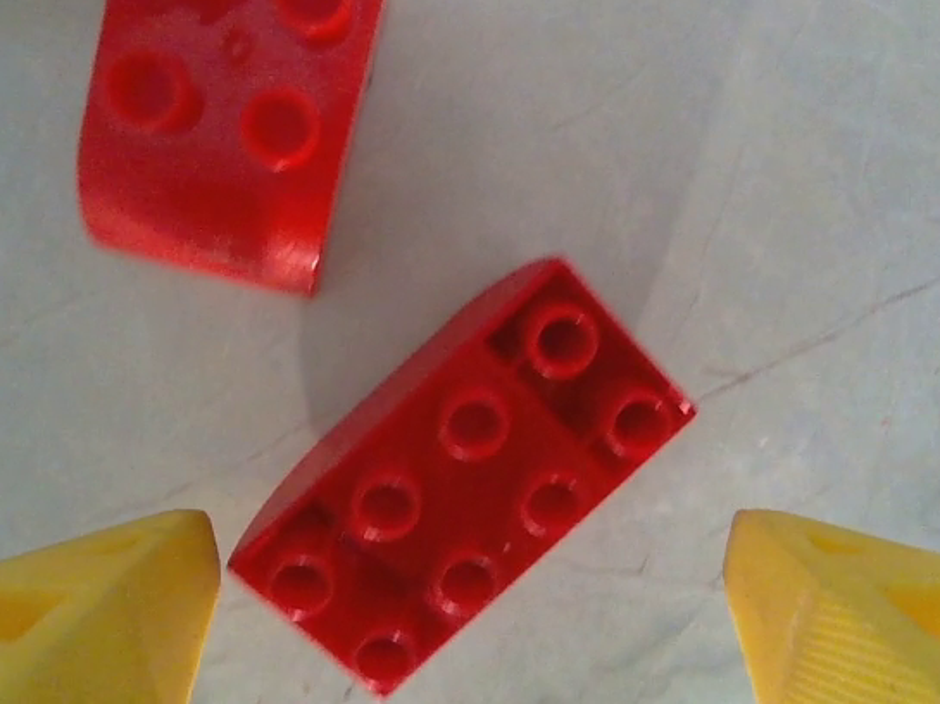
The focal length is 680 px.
Prompt: Where is the four-stud brick located at (x=237, y=90) left-right relative to the gripper fingers, and how far?
Response: left: 1.1 inches

Prompt: Robot, how far forward along the gripper's pointing direction is the four-stud brick located at (x=237, y=90) from your fingertips?
Response: 0.6 inches

Prompt: Which way should you move, and how far in each direction, so you point directly at the eight-stud brick located at (x=470, y=471)?
Response: left: 0.0 inches, up: 0.4 inches

Prompt: I'd like to know the vertical offset, gripper frame, from my fingers' line to the four-stud brick located at (x=237, y=90).
Response: up: 2.3 inches

